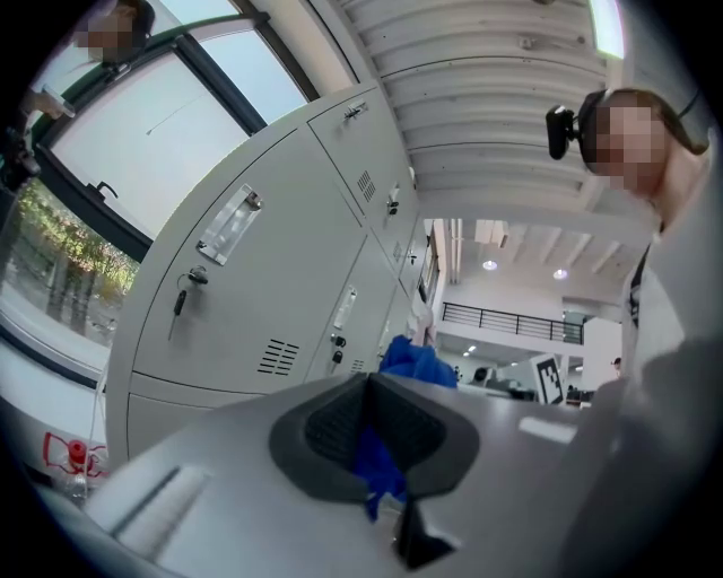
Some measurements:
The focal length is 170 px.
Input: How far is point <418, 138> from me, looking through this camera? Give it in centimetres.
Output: 128.9 centimetres
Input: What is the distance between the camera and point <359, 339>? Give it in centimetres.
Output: 49.2 centimetres
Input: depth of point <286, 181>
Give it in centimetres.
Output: 23.4 centimetres
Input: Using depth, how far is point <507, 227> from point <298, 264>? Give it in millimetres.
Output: 5566 millimetres
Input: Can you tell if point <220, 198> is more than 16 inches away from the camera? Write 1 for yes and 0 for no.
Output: 0
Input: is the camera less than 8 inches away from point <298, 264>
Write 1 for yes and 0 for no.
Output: 0
